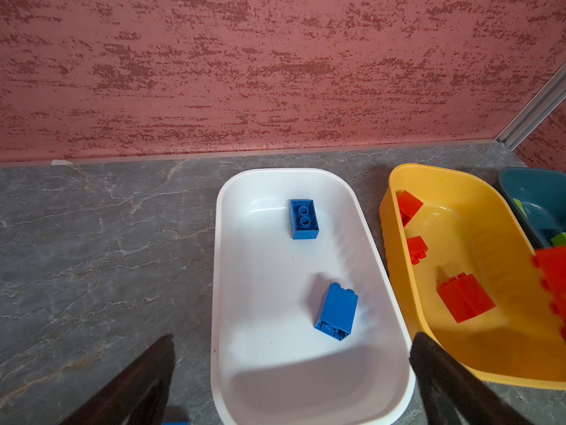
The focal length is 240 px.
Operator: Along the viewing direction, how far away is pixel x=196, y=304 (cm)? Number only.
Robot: 26
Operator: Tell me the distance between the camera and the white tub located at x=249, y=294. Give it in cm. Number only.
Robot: 27
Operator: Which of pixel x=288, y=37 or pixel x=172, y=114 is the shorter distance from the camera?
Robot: pixel x=288, y=37
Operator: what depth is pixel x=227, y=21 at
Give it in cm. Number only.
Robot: 29
